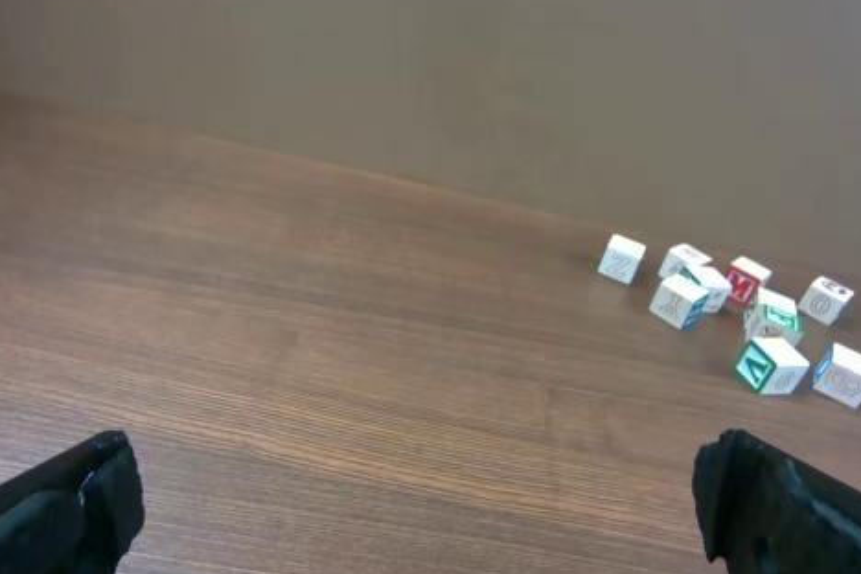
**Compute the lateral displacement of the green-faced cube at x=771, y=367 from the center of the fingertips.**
24.2 centimetres to the right

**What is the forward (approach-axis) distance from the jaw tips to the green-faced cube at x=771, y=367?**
27.0 centimetres

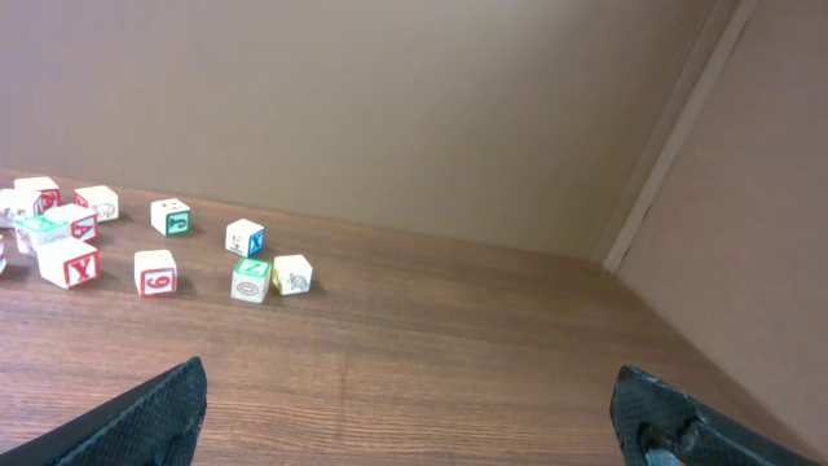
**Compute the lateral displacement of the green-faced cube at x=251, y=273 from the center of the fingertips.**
15.4 centimetres to the left

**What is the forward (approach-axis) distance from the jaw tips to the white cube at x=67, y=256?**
24.0 centimetres

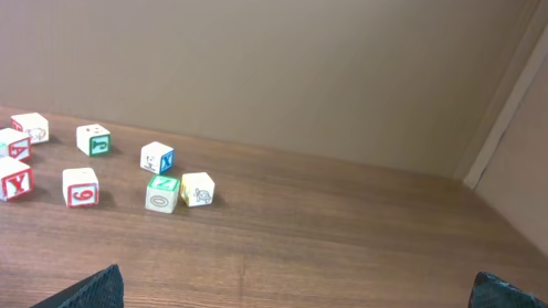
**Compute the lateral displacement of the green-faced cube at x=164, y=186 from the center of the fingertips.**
15.2 centimetres to the left

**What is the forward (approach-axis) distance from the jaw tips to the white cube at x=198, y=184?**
30.3 centimetres

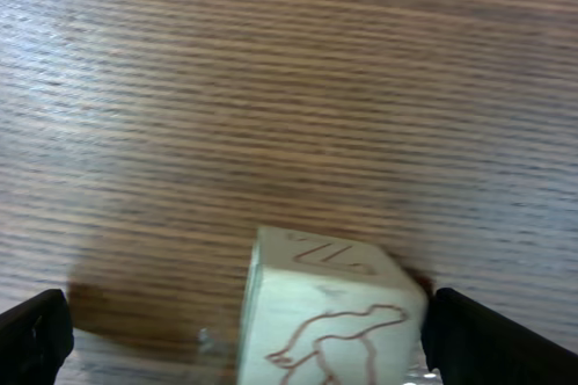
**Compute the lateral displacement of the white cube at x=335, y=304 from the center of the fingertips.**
1.6 centimetres to the right

